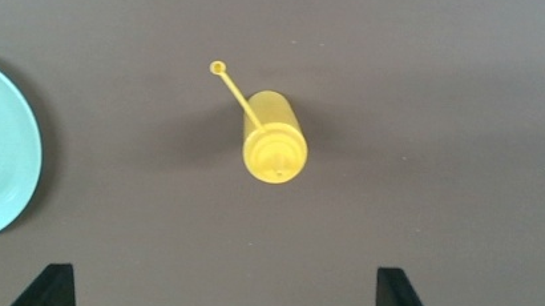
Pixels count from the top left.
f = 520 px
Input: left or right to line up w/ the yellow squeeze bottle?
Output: right
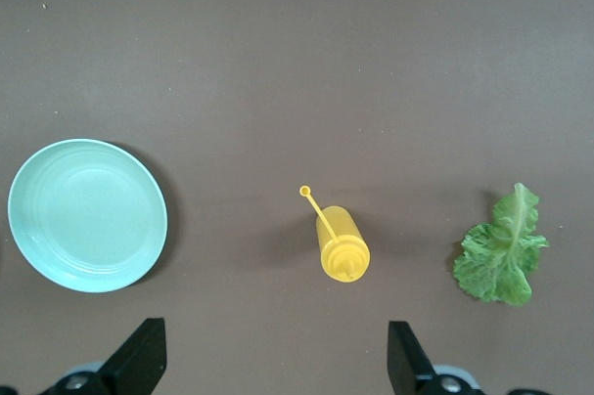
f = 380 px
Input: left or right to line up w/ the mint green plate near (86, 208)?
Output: left
